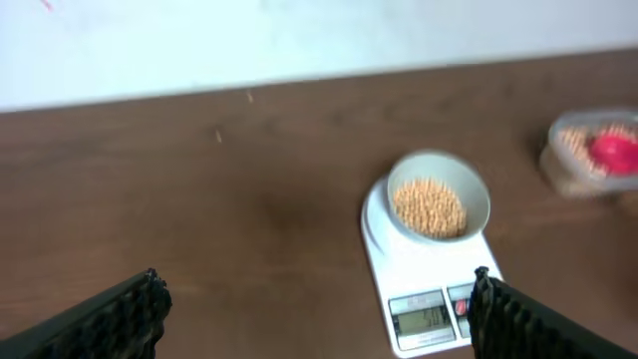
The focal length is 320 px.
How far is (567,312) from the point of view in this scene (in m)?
0.39

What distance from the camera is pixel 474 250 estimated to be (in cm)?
40.8

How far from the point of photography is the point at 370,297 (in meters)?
0.40

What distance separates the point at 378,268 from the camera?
39.0 cm

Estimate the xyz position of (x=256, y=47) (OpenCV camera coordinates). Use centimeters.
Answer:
(-10.5, -21.3, 51.9)

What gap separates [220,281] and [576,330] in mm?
391

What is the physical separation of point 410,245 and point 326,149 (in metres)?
0.21

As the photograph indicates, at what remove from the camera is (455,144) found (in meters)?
0.53

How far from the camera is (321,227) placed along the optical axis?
0.44 meters

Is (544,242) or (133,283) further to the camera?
(544,242)

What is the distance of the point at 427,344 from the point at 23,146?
0.64m

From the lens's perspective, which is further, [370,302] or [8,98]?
[8,98]

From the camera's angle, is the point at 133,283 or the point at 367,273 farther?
the point at 367,273

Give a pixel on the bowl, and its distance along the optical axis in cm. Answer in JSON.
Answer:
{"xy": [477, 195], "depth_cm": 39.4}

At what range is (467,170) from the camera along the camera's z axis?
0.40 meters

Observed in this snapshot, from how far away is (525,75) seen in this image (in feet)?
2.07

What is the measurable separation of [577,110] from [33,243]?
882mm

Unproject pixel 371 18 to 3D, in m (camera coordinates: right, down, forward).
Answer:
(0.079, -0.257, 0.513)
